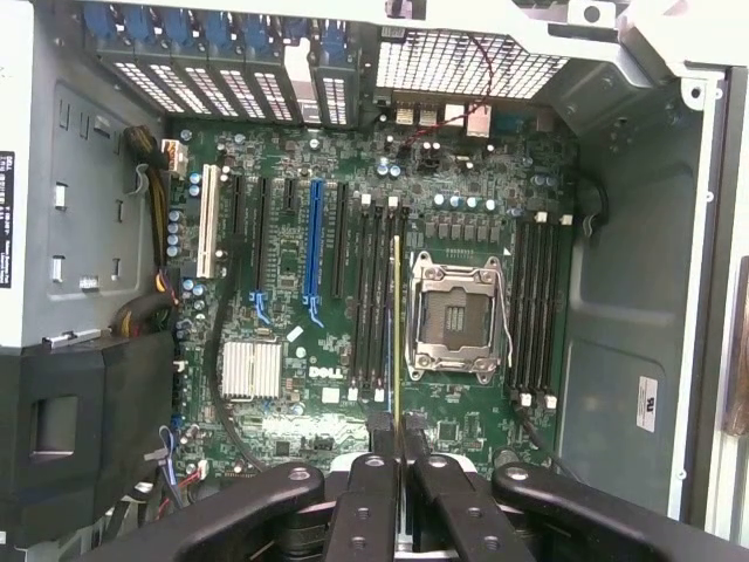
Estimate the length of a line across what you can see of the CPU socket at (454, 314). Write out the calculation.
True size ≈ 8.3 cm
Edge pixels: (451, 370), (457, 266)
Apparent size = √((457 − 451)² + (370 − 266)²) = 104 px
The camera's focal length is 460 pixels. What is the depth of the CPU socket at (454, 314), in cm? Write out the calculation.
Distance = focal length × true size ÷ apparent size = 460 × 8.3 ÷ 104 = 36.7 cm
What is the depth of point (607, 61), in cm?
23.4
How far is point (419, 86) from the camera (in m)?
0.320
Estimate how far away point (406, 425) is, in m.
0.148
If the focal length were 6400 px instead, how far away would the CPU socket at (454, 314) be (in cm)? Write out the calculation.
Distance = focal length × true size ÷ apparent size = 6400 × 8.3 ÷ 104 = 510.8 cm
